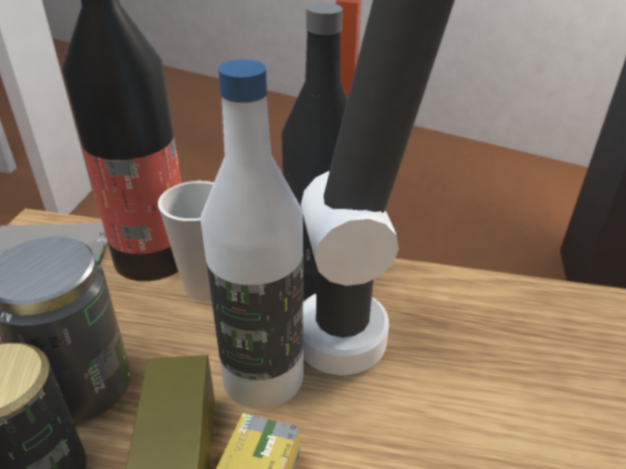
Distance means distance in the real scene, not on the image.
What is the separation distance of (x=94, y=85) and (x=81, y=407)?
0.905 feet

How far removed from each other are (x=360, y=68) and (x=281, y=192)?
104 mm

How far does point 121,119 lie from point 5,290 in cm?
18.7

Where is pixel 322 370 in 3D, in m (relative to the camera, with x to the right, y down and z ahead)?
(0.010, 0.130, 0.549)

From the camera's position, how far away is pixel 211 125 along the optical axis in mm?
2905

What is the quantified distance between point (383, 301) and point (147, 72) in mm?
331

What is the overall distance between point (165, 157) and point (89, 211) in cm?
186.0

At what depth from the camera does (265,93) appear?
37.6 cm

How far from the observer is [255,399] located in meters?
0.514

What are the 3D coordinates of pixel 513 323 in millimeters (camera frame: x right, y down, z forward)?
(215, 95, 606)

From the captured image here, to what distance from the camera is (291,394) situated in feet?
1.731

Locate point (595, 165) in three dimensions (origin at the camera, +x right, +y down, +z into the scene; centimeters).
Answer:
(92.1, -22.6, 182.6)

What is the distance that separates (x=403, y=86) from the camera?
39.7 centimetres

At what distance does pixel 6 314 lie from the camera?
43.5 centimetres

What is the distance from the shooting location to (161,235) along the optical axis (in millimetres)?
628

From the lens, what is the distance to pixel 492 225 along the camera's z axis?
225.3cm

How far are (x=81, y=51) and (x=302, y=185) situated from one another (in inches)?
8.78

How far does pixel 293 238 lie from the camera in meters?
0.426

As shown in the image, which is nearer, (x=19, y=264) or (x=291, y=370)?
(x=19, y=264)
